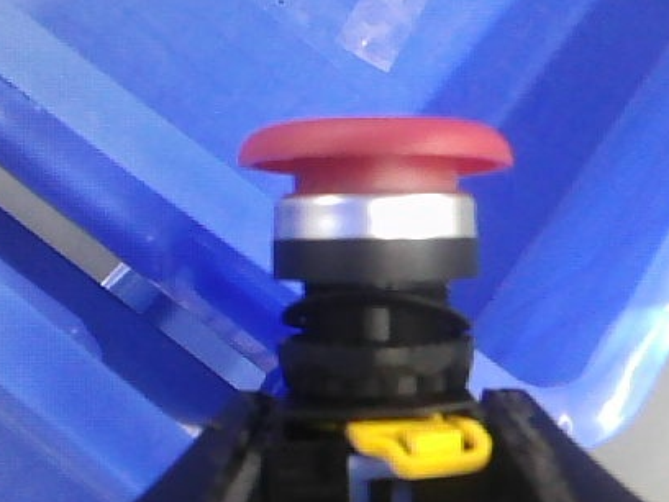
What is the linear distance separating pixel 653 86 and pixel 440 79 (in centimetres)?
11.0

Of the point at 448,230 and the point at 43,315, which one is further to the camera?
the point at 43,315

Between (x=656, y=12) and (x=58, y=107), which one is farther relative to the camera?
(x=656, y=12)

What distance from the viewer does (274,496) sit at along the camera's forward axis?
106 mm

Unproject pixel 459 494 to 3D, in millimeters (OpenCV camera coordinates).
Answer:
(17, 32, 106)

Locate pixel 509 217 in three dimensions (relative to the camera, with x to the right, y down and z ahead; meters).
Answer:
(0.087, -0.017, 0.398)

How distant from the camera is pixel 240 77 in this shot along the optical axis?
384 millimetres

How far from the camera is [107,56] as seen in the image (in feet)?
1.208

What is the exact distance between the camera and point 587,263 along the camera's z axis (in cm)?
26.2

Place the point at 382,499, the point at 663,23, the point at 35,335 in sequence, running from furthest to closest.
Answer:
the point at 663,23
the point at 35,335
the point at 382,499

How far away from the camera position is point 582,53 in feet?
1.461

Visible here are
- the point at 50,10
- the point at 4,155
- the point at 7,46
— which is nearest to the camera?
the point at 7,46

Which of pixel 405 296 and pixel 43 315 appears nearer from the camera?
pixel 405 296

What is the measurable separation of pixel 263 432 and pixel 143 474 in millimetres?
66

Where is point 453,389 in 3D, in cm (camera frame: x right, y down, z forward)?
(1.7, 1.9, 11.2)

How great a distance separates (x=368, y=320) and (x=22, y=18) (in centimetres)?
13.6

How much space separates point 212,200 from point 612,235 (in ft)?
0.452

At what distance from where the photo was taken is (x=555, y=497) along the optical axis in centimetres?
8.6

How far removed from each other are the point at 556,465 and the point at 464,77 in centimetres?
35.1

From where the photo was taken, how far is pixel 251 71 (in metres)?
0.388

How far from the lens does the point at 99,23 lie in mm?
371

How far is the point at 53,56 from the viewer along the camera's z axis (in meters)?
0.196

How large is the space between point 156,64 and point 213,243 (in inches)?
8.05
